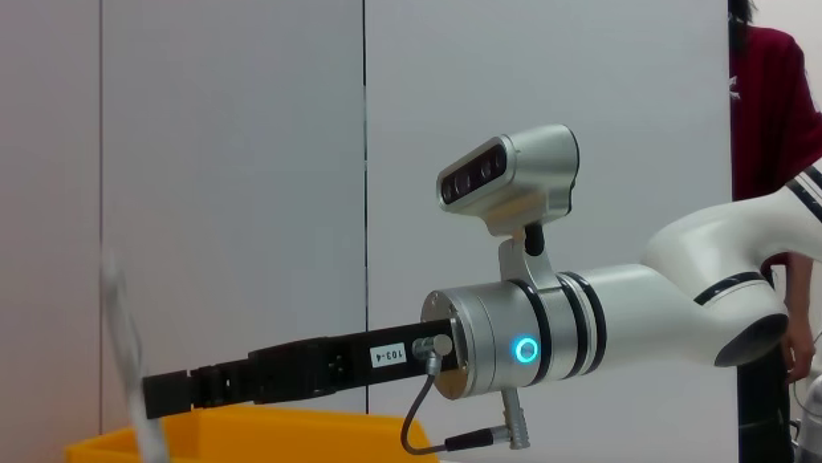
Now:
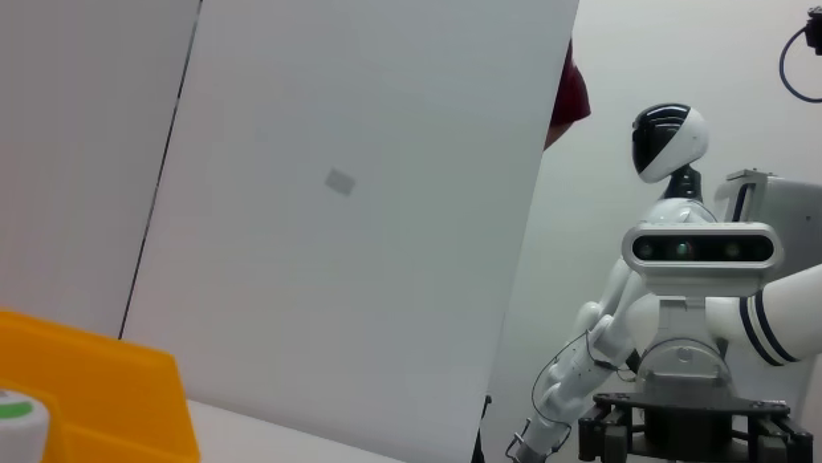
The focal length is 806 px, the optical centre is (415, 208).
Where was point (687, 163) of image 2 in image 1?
out of view
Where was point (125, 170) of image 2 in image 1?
[336, 259]
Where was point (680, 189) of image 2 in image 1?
out of view
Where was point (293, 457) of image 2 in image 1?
out of view
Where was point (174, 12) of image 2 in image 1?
[345, 108]
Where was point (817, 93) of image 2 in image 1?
out of view
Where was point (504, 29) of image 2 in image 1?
[656, 31]
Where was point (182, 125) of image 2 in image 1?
[375, 206]
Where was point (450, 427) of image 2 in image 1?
[706, 443]
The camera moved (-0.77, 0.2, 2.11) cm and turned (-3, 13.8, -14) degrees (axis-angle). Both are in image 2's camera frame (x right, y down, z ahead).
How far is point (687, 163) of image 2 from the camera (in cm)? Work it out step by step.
In image 1: out of view, so can't triangulate
Depth ≈ 210.9 cm
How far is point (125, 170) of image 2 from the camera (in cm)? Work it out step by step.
In image 1: (336, 259)
Lens distortion: small
Without the rotation = (336, 259) rotated by (3, -13.8, 14) degrees = (128, 172)
Parallax in x = 128 - 125 = 3 px, too small to triangulate
Depth ≈ 82.3 cm
